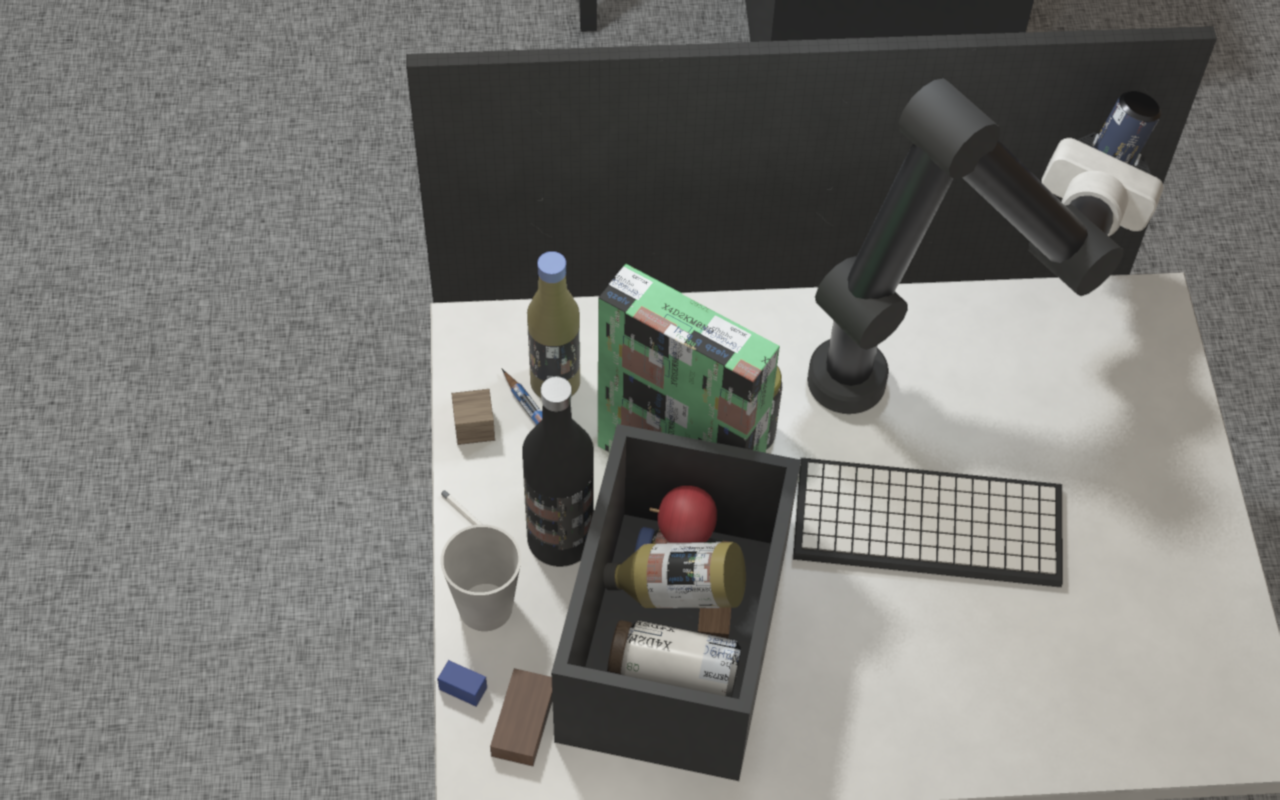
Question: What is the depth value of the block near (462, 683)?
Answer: 2.13 metres.

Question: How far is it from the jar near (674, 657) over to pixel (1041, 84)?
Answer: 0.85 metres.

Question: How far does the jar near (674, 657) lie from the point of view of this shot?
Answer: 2.11 metres.

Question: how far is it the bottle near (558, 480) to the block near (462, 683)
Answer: 0.24 metres.

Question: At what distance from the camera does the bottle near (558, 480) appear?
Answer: 2.09 metres.

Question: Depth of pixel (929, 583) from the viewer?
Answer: 2.24 metres.

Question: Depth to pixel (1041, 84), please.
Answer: 2.41 metres.

